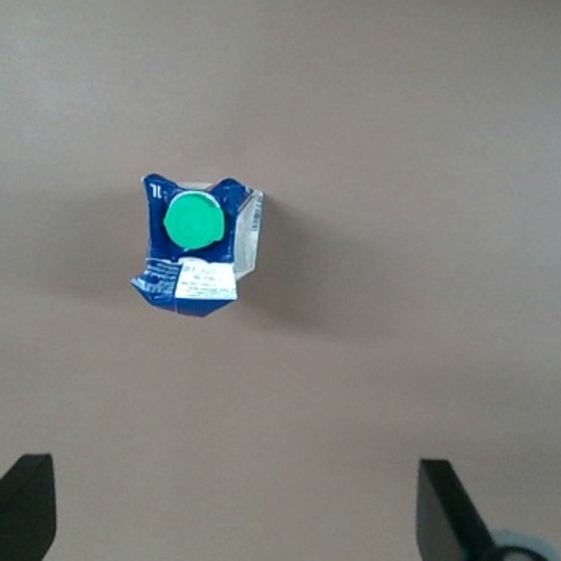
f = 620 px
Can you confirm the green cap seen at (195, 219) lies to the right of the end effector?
no
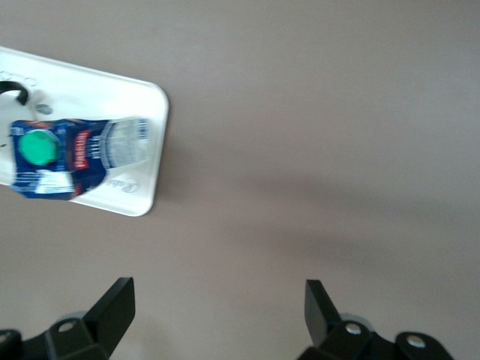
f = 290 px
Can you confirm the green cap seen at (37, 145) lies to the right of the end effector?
no
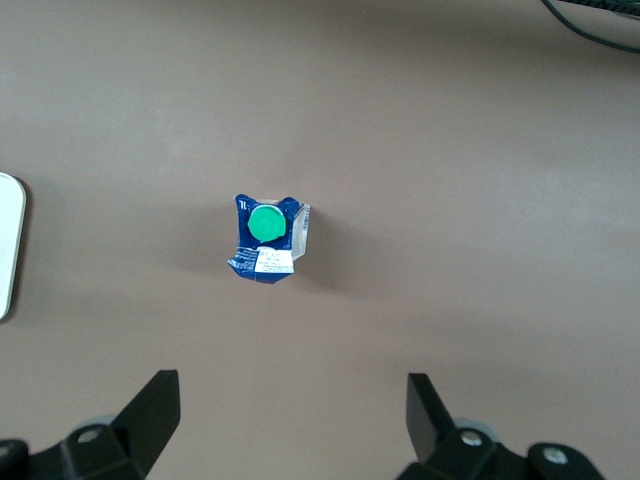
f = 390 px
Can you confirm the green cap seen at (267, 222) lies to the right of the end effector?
no
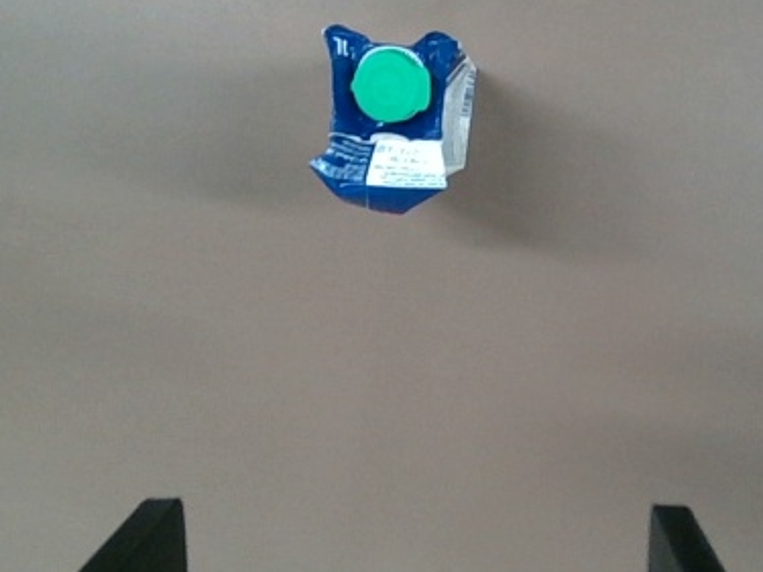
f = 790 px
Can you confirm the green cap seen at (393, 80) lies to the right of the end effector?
no
